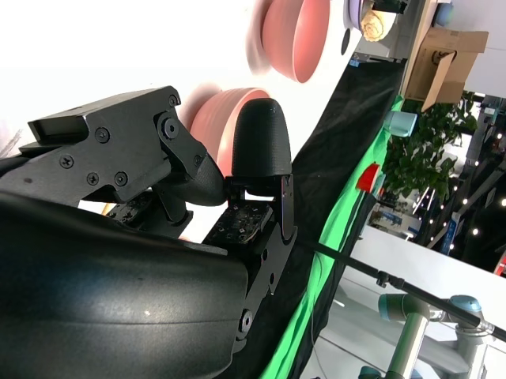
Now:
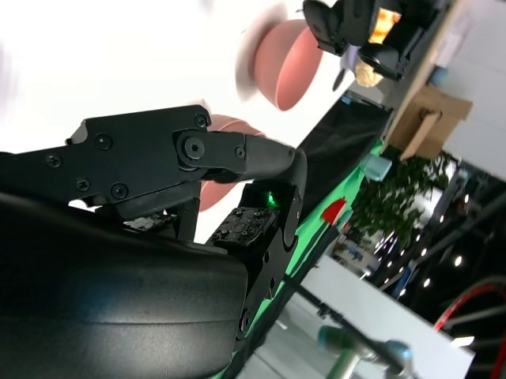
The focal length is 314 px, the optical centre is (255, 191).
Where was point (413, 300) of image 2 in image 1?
[465, 251]
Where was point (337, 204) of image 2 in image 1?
[371, 170]
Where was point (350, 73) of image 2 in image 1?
[356, 31]
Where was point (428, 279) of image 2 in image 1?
[476, 227]
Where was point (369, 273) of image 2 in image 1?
[412, 235]
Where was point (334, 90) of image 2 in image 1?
[342, 54]
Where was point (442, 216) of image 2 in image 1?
[476, 160]
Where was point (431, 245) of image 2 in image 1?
[471, 193]
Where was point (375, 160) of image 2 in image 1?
[400, 116]
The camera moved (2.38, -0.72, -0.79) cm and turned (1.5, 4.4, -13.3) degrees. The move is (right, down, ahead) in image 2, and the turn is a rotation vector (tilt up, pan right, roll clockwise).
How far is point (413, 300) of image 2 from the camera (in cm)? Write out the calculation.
In image 1: (465, 251)
Lens distortion: small
With the camera's turn undone = (465, 251) rotated by (-1.5, -4.4, 13.3) degrees = (414, 299)
Shift in x = 414 − 413 = 1 px, too small to triangulate
Estimated depth ≈ 491.1 cm
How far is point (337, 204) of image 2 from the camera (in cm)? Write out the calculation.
In image 1: (371, 170)
Lens distortion: small
With the camera's turn undone = (371, 170) rotated by (-1.5, -4.4, 13.3) degrees = (345, 202)
Shift in x = 345 − 337 = 8 px, too small to triangulate
Estimated depth ≈ 96.5 cm
